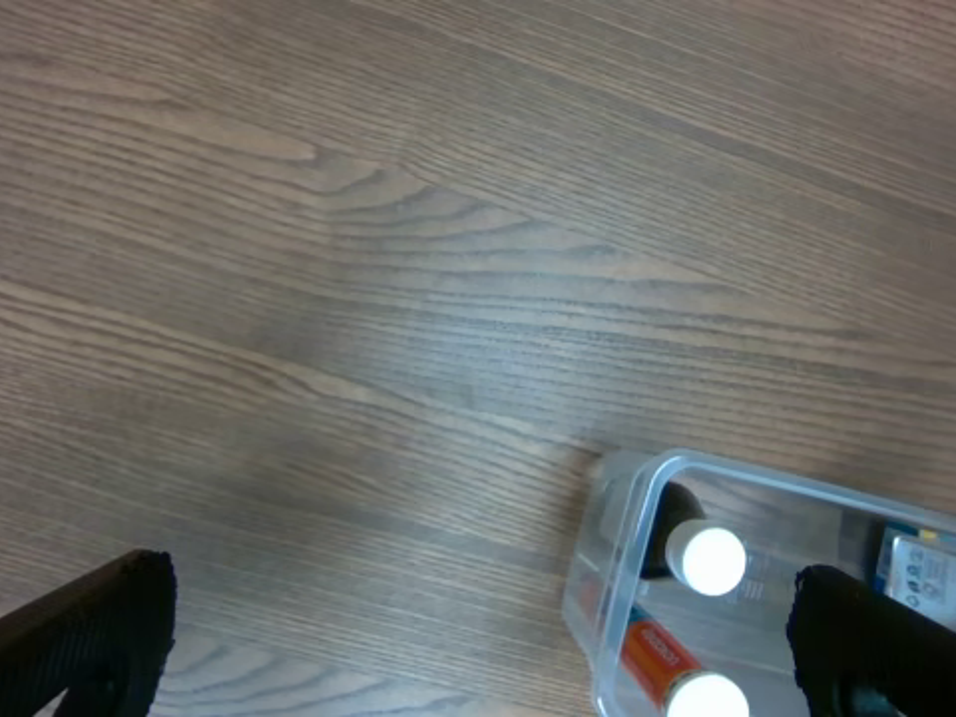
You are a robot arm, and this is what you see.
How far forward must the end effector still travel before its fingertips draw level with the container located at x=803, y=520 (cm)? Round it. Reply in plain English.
Looks like 26cm.

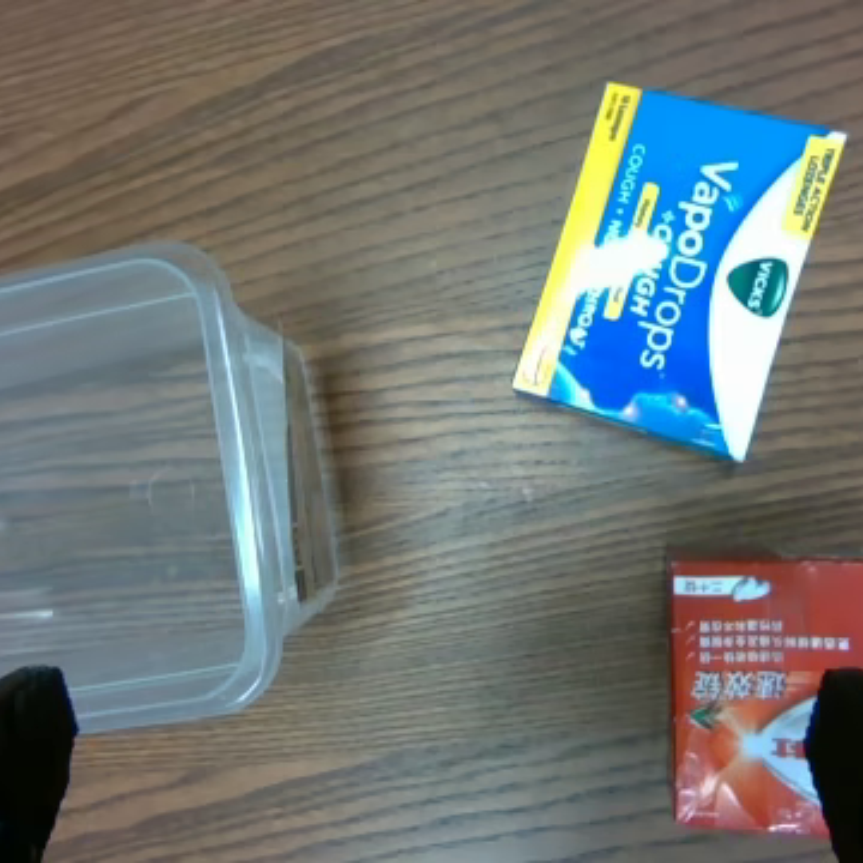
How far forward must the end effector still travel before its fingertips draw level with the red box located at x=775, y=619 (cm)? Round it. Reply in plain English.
Looks like 13cm.

